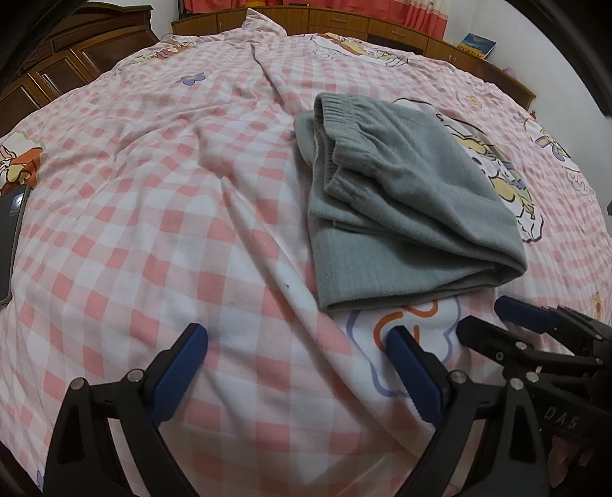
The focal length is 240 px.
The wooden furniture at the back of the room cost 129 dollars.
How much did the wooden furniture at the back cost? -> It cost 129 dollars.
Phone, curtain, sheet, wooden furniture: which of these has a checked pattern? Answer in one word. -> Sheet
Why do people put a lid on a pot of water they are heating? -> So it boils faster.
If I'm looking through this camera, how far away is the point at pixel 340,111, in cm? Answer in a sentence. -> The point at pixel 340,111 is at a depth of 14.3 centimetres.
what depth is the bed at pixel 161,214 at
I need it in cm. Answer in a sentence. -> The camera depth at the bed at pixel 161,214 is 13.4 centimetres.
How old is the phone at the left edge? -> Can't tell from the photo.
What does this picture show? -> A folded grey piece of fabric lies on a bed with a pink and white checked sheet, with black gripper parts in the foreground and wooden furniture behind.
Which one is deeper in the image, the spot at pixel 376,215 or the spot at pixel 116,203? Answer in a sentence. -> Comparing how far the spot at pixel 116,203 and the spot at pixel 376,215 are from the camera, the farther is the spot at pixel 116,203.
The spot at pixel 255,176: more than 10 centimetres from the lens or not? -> yep
